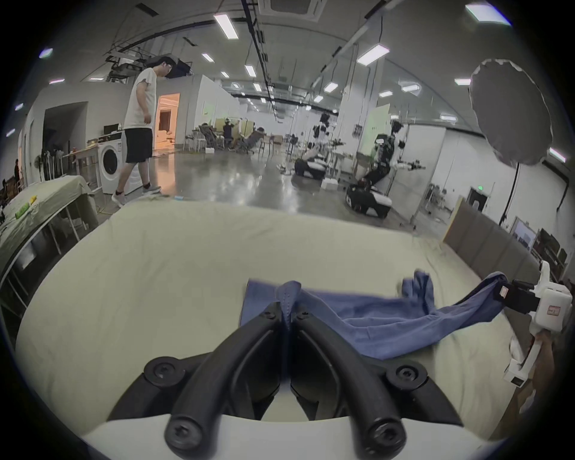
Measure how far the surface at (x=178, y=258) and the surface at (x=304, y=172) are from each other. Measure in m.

3.659m

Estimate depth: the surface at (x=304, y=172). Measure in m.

3.702m

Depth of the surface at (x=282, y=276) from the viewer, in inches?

16.6in

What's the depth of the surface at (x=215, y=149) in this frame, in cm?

547.0cm

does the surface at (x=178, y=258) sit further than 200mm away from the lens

yes

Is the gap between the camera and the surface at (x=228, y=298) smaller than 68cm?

yes

